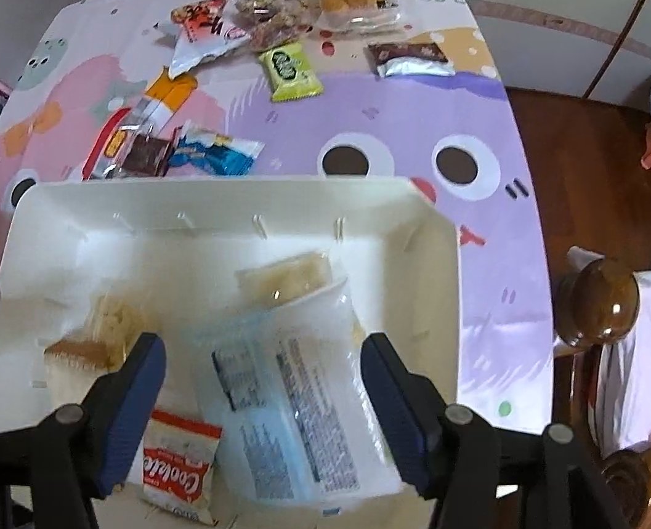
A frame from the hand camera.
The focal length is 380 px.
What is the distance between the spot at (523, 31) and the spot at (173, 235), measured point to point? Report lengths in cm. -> I get 118.3 centimetres.
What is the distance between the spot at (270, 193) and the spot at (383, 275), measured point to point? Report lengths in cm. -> I get 10.8 centimetres.
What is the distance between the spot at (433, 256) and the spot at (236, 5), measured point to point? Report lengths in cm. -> I get 35.1 centimetres.
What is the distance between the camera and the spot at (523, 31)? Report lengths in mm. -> About 886 millimetres from the camera.
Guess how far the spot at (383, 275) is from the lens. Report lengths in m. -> Approximately 0.285 metres.
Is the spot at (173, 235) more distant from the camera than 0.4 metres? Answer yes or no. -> No
